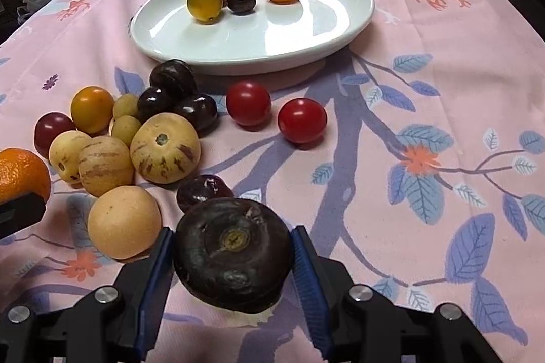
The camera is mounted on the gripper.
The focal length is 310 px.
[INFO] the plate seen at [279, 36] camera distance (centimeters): 28.4
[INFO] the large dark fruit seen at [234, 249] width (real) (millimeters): 42
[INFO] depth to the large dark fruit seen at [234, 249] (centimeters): 10.5
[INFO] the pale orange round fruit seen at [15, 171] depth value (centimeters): 14.8
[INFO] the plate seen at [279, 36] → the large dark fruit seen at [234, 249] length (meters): 0.237
